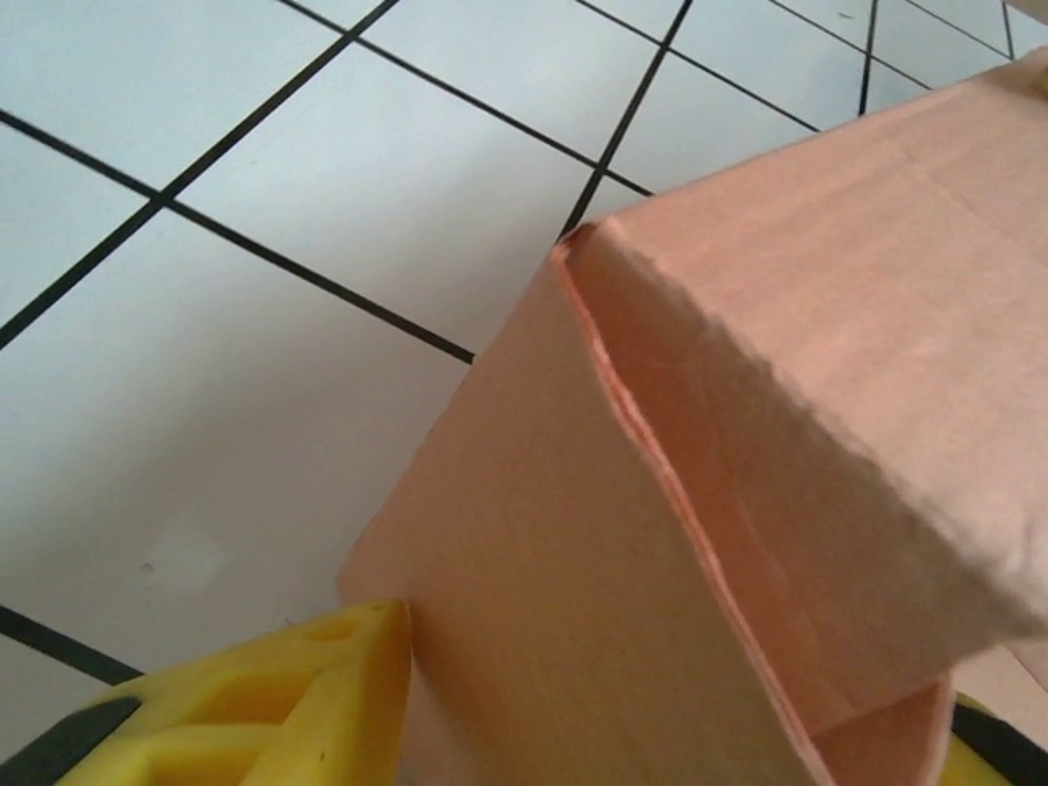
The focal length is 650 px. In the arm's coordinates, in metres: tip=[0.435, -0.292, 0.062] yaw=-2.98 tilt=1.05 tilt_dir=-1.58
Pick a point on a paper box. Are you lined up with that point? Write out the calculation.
Paper box: at (700, 539)
Going straight down, the gripper lands at: (530, 632)
Gap right in the image ≈ 0.000 m
Gap up in the image ≈ -0.003 m
Image right, in the arm's axes = (cos(yaw), sin(yaw)) = (cos(-2.98), sin(-2.98)) = (-0.987, -0.161)
Image up, in the arm's axes = (-sin(yaw), cos(yaw)) = (0.161, -0.987)
Move = gap right * image right + gap up * image up = 0.000 * (-0.987, -0.161) + (-0.003) * (0.161, -0.987) = (0.000, 0.003) m
Goal = tip + move = (0.435, -0.292) + (0.000, 0.003) = (0.435, -0.289) m
Distance to move = sqrt(0.000^2 + 0.003^2) = 0.003 m
Lined up (within 0.02 m)? 0.003 < 0.02, so yes
